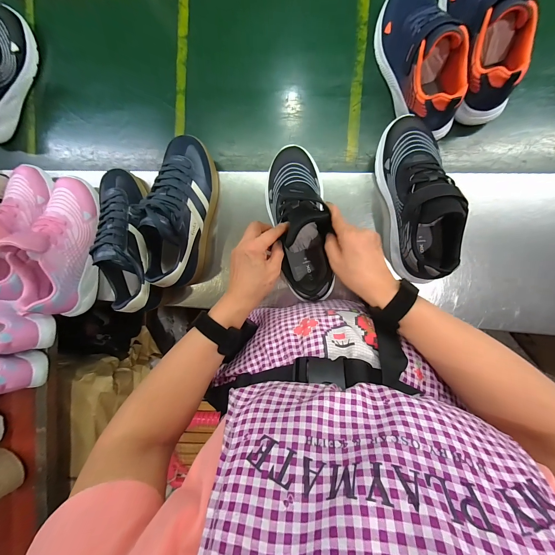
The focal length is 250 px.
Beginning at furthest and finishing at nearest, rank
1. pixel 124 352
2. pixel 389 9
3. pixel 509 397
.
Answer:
pixel 124 352, pixel 389 9, pixel 509 397

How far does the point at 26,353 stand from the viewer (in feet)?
1.681

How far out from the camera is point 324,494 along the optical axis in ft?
0.516

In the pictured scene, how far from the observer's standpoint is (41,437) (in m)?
0.547

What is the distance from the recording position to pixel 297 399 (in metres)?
0.219

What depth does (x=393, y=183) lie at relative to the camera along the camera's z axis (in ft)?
1.316

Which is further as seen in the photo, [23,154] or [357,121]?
[23,154]

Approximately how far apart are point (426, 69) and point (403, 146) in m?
0.144

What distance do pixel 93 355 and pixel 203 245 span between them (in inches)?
20.60

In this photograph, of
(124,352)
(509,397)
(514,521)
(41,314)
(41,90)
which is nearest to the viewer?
(514,521)

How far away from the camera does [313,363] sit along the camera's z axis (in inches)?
10.74

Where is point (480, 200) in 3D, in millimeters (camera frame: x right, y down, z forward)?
(334, -126, 416)

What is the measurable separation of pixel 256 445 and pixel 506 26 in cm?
62.6

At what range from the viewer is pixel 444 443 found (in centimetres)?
17.3

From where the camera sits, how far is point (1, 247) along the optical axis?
0.395 m

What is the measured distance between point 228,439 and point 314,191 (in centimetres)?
34.9

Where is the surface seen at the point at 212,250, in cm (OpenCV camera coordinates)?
(-13.6, -5.7, 53.0)

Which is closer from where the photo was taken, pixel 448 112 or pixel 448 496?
pixel 448 496

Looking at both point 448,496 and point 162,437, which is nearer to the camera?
point 448,496

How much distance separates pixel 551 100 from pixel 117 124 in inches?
31.94

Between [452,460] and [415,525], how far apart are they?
0.050 meters

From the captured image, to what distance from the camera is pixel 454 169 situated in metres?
0.457

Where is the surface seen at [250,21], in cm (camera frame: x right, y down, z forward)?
(-5.4, -50.4, 49.7)
